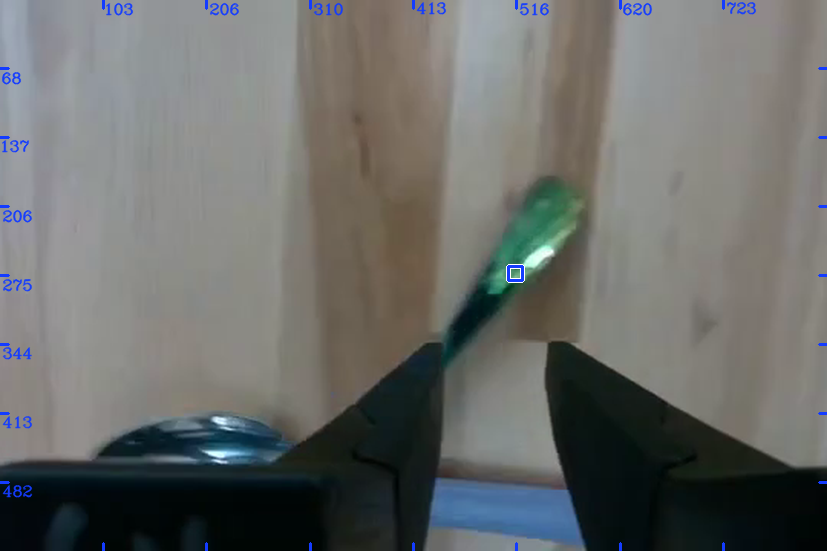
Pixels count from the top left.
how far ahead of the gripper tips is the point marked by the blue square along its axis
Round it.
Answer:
~3 cm.
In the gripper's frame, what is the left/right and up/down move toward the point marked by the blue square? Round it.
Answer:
Right 1 cm / up 1 cm.
